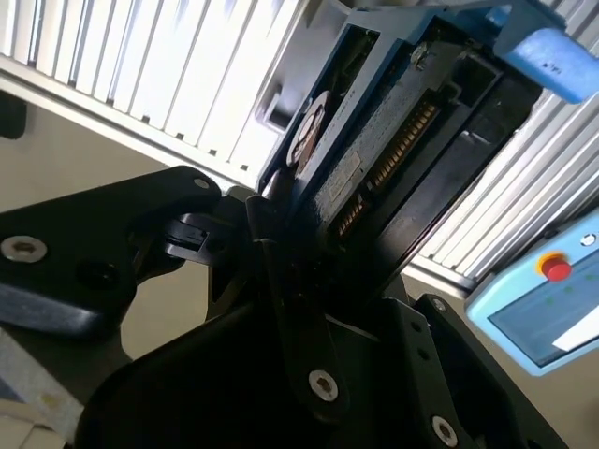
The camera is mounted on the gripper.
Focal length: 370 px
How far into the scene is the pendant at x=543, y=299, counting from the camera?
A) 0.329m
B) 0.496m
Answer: B
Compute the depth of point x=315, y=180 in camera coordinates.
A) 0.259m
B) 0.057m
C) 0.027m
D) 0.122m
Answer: D
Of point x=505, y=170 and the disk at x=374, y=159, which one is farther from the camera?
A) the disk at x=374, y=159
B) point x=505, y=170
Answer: B
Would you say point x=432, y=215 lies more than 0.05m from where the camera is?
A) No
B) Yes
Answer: B
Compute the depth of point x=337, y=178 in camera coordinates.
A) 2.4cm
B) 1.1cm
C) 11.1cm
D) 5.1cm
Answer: C
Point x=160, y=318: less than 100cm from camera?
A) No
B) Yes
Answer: A
